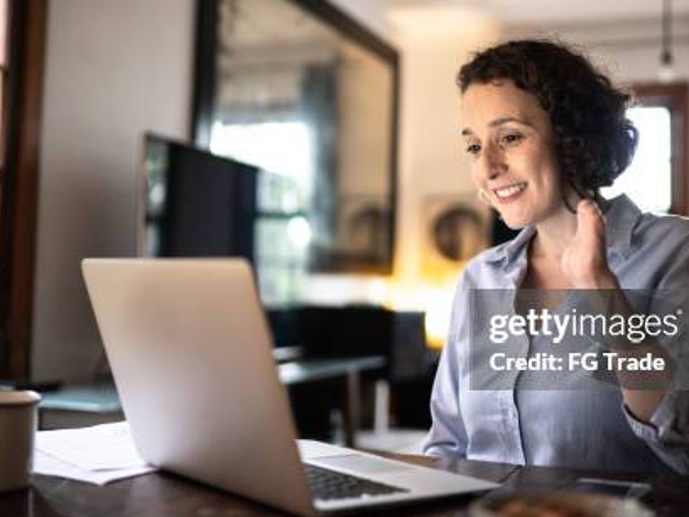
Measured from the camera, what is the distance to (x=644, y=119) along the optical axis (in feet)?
22.0

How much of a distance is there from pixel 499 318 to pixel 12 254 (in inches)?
85.1

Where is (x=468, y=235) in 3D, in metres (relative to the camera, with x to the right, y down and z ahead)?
(0.91, -0.17, 6.97)

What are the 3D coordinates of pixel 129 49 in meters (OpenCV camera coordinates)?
(-0.87, -0.85, 3.85)

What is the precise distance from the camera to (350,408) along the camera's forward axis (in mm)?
4793

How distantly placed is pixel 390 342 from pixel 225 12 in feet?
6.67

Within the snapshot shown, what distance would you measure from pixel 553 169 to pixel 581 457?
450mm

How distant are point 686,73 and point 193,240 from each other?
14.1ft

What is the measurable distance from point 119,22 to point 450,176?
12.2ft

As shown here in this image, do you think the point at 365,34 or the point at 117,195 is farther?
the point at 365,34

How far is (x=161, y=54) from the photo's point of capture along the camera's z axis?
4051 mm

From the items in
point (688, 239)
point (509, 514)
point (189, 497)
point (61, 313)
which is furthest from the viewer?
point (61, 313)

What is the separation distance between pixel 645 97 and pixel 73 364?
475cm

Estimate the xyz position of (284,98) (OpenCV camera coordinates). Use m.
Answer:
(-0.31, -0.84, 4.98)

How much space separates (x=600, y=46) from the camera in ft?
22.1

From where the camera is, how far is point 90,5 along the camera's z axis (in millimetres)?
3620

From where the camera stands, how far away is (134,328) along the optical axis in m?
1.09

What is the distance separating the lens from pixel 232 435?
38.6 inches

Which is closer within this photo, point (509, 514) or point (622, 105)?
point (509, 514)

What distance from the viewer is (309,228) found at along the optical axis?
5316 millimetres

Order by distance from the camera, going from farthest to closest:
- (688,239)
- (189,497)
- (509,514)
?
(688,239), (189,497), (509,514)

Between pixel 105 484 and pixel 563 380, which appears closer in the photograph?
pixel 105 484

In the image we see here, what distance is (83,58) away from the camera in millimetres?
3585
